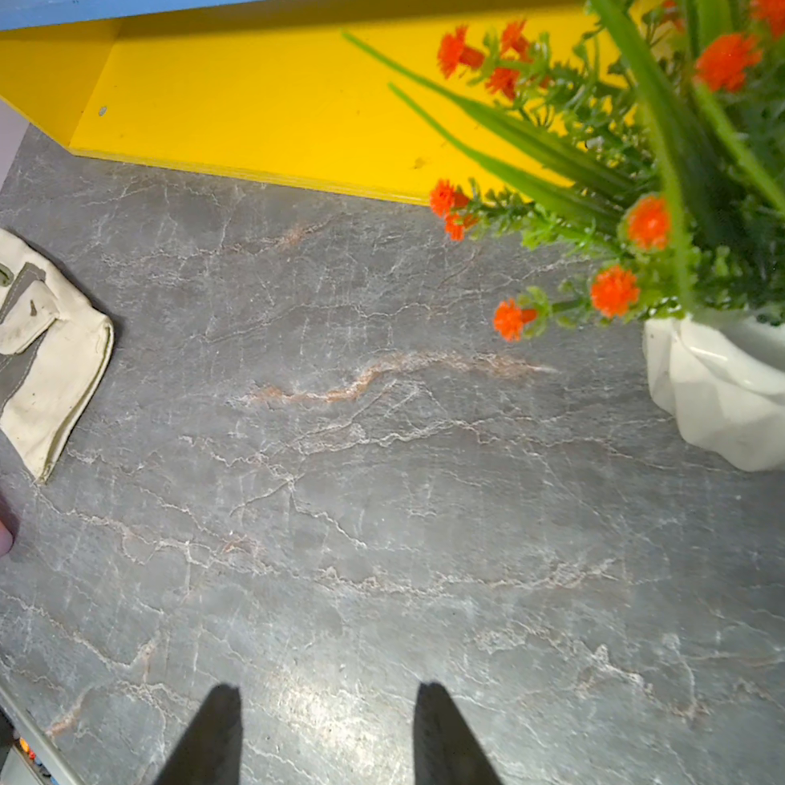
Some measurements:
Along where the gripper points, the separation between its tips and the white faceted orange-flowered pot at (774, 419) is 0.076m.
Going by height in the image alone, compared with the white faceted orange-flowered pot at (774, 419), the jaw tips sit lower.
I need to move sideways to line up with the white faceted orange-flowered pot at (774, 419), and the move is 0.129m right.
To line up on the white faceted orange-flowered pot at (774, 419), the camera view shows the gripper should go up.
